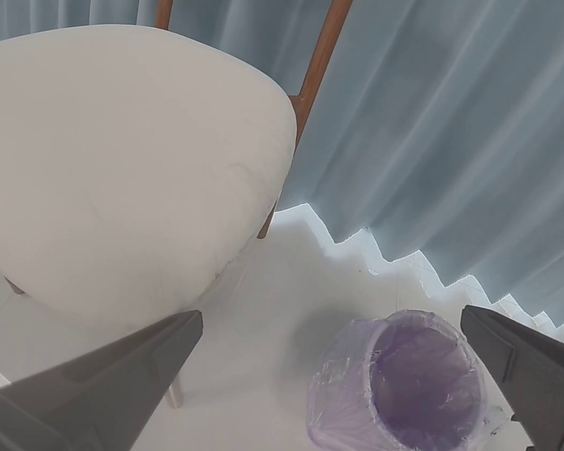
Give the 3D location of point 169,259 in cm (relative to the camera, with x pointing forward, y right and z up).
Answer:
(15.5, -6.3, -2.0)

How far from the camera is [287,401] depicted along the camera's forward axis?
19.85 inches

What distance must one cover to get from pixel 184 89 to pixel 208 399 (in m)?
0.497

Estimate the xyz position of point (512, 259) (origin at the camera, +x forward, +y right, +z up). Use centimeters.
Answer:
(66.6, 67.7, -13.1)

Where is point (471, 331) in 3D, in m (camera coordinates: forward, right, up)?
(0.080, 0.063, -0.039)

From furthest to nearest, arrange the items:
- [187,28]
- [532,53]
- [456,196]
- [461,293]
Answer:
[461,293], [456,196], [187,28], [532,53]

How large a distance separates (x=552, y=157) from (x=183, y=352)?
72.8 centimetres

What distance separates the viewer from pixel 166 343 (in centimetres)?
8.3

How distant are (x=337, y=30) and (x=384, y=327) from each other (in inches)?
17.12

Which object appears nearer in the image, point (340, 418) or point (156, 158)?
point (156, 158)

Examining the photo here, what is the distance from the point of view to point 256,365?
53.1cm

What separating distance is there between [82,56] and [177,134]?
182 millimetres

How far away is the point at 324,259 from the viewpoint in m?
0.737

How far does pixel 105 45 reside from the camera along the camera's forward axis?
0.271 meters

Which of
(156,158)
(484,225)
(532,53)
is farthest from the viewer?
(484,225)

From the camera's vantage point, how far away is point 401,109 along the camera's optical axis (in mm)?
466

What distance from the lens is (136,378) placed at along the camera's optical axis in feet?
0.228

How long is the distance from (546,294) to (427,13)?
953mm

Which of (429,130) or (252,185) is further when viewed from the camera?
(429,130)

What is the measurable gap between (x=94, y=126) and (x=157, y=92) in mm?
76

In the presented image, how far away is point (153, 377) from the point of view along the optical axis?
77 mm

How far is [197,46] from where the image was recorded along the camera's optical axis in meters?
0.340
